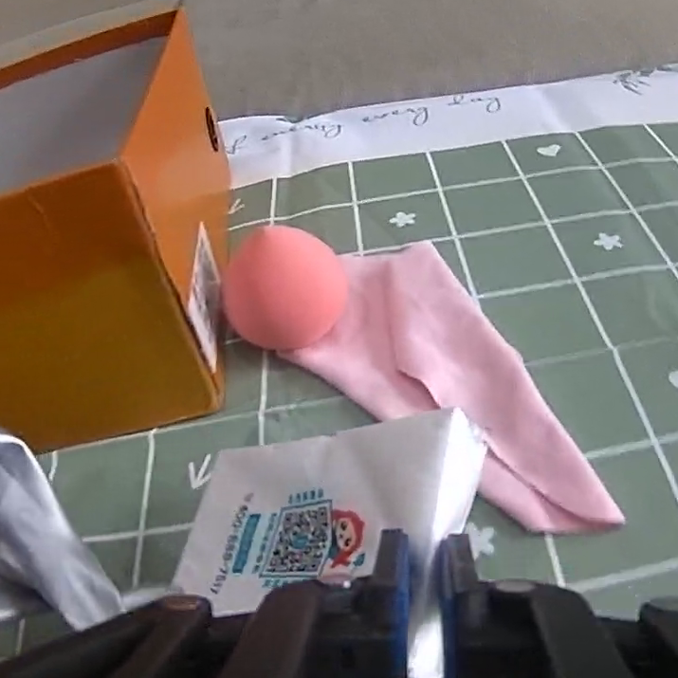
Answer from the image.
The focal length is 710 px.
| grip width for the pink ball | 2 inches. |
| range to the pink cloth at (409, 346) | 11 inches. |
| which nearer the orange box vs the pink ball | The orange box. |
